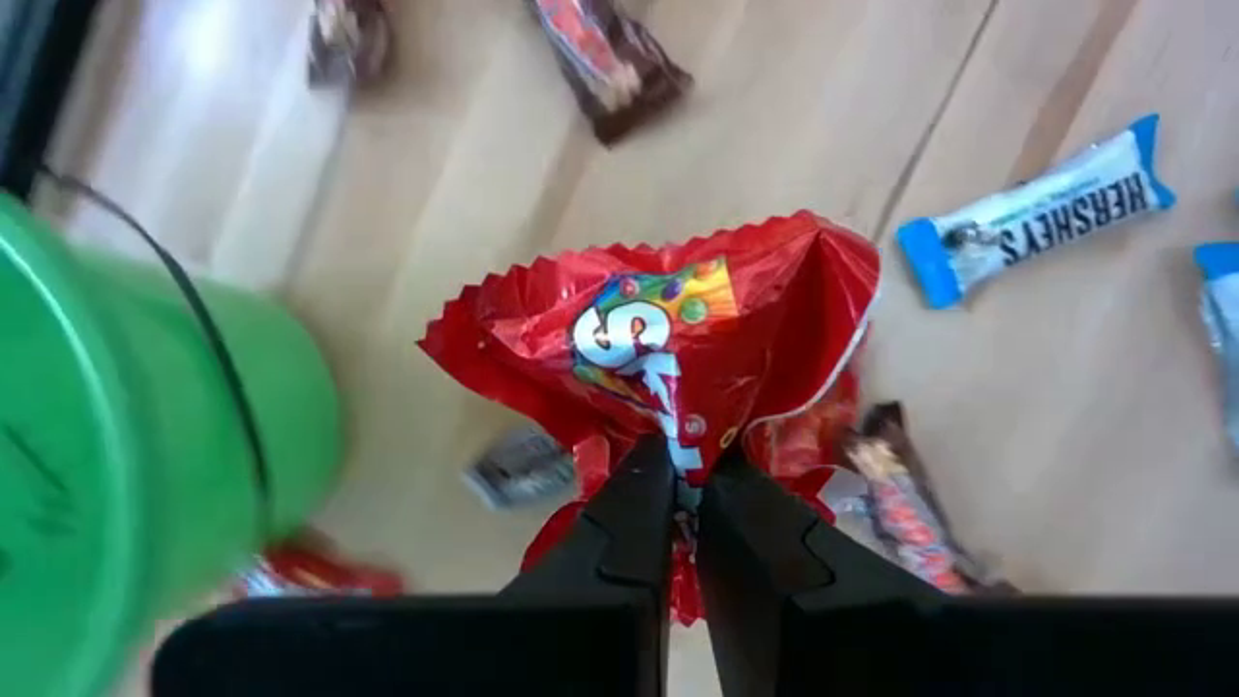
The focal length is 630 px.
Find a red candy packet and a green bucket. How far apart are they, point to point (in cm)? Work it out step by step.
Red candy packet: at (686, 339), depth: about 8.5 cm
Green bucket: at (140, 510), depth: about 14.4 cm
Offset in the image plane: about 12.7 cm
Depth offset = 14.4 - 8.5 = 5.9 cm
Straight-line distance = sqrt(offset in the image plane^2 + depth offset^2) = sqrt(12.7^2 + 5.9^2) = 14.0 cm
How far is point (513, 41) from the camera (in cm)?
26.0
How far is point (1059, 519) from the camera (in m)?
0.24
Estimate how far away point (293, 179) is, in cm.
27.8
